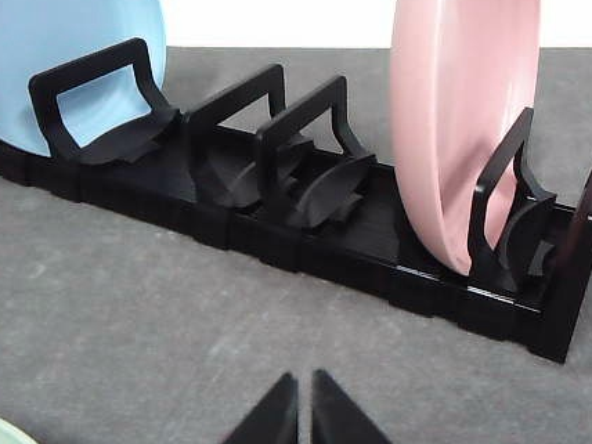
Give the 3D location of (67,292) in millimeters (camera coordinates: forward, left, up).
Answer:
(335, 122, -38)

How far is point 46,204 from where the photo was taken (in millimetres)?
416

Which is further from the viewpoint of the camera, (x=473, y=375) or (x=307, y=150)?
(x=307, y=150)

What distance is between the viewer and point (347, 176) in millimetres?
398

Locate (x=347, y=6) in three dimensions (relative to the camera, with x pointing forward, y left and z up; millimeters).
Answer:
(685, -56, 233)

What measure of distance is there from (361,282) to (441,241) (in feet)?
0.254

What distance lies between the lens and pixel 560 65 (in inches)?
25.41

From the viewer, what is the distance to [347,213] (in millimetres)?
390

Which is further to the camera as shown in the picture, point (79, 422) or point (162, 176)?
point (162, 176)

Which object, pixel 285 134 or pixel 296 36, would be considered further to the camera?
pixel 296 36

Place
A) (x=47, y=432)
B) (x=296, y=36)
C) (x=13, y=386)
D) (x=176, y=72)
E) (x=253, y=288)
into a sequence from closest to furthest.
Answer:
(x=47, y=432) → (x=13, y=386) → (x=253, y=288) → (x=176, y=72) → (x=296, y=36)

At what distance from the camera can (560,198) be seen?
1.380ft

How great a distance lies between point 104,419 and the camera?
0.262 meters

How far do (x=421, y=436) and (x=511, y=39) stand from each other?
0.250m

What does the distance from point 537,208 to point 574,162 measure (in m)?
0.140

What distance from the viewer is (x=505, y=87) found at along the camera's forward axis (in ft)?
1.289

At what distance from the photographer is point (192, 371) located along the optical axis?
0.938ft

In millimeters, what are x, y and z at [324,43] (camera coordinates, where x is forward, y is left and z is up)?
(706, -32, 199)

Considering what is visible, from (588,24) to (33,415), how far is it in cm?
66.7

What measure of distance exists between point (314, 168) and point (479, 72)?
0.416ft

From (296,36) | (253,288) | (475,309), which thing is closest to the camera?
(475,309)

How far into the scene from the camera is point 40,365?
11.39 inches

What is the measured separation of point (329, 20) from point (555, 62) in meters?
0.241
